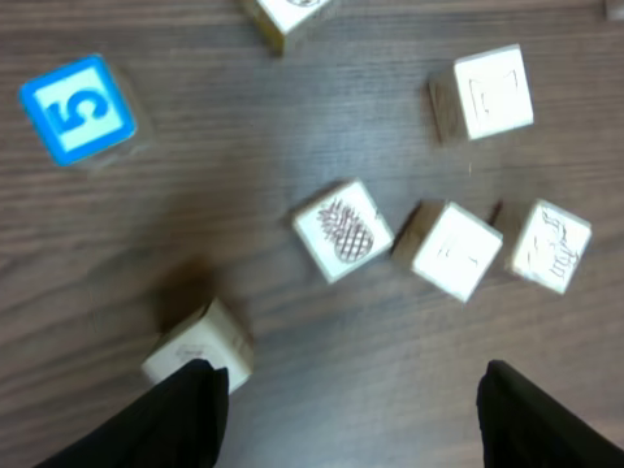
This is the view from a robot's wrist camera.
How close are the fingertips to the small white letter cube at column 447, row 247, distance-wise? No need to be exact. approx. 9 centimetres
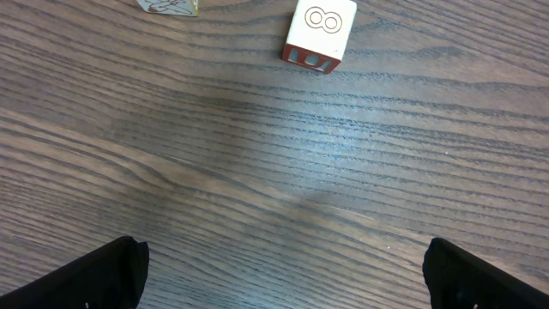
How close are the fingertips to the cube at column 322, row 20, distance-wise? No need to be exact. approx. 11 centimetres
